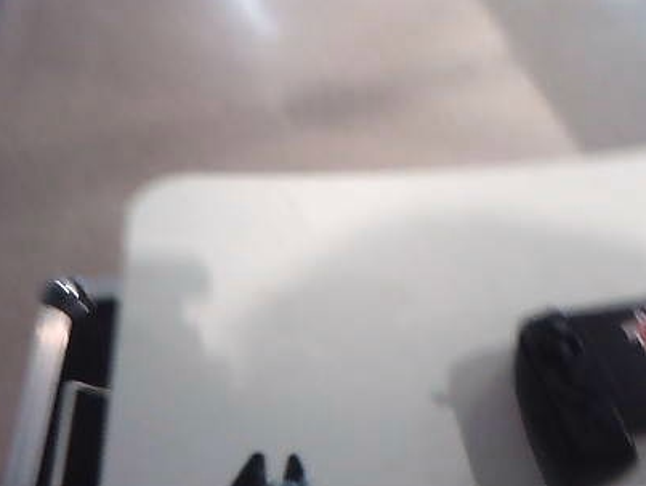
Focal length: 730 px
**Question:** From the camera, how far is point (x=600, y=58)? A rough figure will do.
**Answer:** ~2.13 m

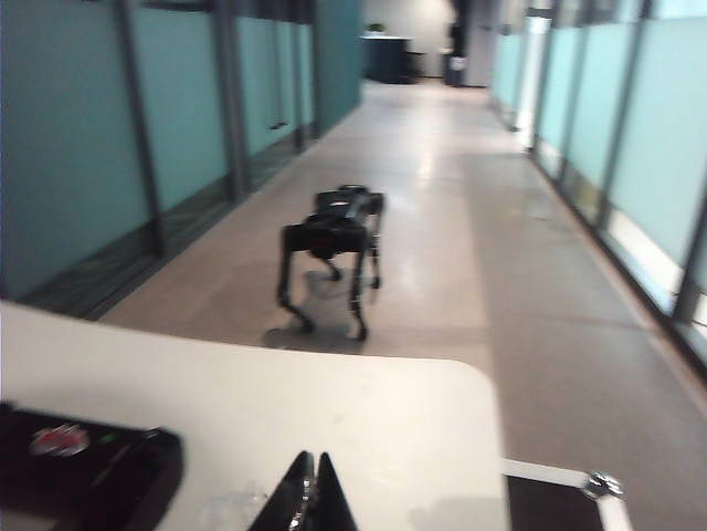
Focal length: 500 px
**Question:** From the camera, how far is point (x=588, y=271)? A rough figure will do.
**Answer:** ~2.70 m

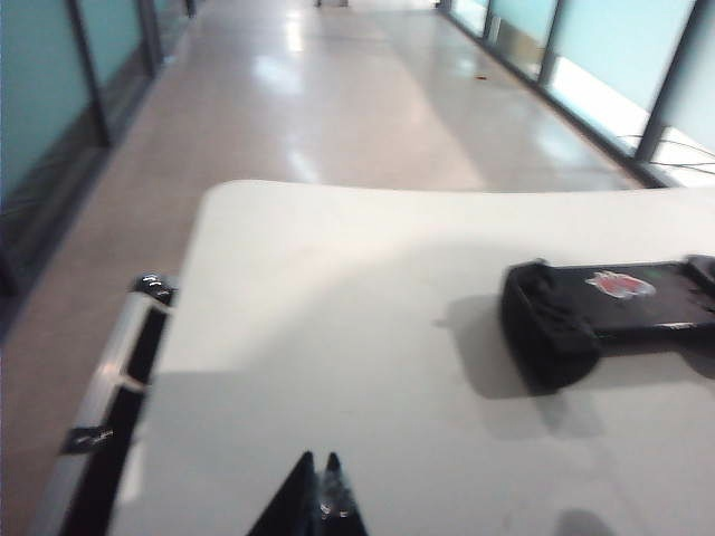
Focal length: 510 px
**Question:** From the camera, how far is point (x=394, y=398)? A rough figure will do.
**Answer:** ~0.35 m

